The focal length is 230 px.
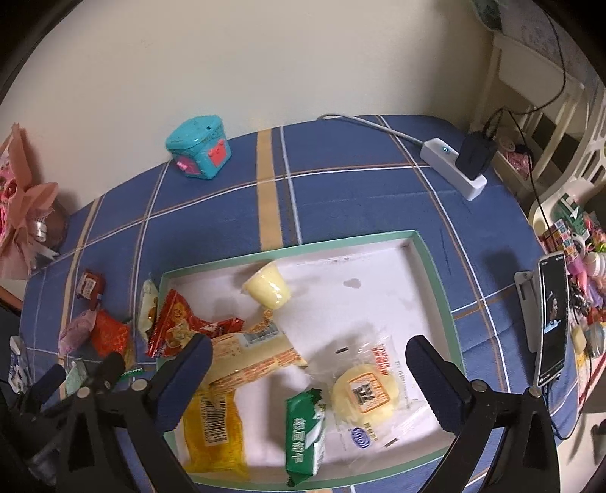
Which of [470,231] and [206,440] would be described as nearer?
[206,440]

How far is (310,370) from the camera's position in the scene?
0.21 meters

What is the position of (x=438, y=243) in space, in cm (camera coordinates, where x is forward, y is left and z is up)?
(25.7, -16.4, 2.9)

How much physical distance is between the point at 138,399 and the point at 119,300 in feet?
0.98

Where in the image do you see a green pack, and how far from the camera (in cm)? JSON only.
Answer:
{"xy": [305, 436], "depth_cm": 14.6}

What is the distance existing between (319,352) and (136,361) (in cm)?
23.2

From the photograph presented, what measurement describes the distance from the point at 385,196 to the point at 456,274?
0.14m

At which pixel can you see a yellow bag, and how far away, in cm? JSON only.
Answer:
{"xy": [212, 432], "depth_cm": 15.0}

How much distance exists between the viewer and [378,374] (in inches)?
6.35

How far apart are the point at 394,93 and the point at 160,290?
0.53m

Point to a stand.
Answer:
(525, 310)

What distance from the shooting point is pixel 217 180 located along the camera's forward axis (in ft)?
1.10

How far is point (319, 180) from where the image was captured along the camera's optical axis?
0.31m

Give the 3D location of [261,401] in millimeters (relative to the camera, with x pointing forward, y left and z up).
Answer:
(198, 44, -131)

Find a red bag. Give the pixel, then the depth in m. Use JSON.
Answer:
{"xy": [178, 326], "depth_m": 0.188}

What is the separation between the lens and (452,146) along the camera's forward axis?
34.7 centimetres

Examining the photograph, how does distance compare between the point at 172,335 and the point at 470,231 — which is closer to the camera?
the point at 172,335

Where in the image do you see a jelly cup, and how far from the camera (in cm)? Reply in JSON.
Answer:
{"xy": [267, 290], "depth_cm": 21.7}

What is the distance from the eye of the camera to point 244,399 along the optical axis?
0.20 m

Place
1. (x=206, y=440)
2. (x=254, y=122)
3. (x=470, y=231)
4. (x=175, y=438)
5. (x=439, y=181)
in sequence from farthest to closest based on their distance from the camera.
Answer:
1. (x=254, y=122)
2. (x=439, y=181)
3. (x=470, y=231)
4. (x=175, y=438)
5. (x=206, y=440)

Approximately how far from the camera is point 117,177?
0.37 meters

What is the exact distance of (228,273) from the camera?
0.25 metres
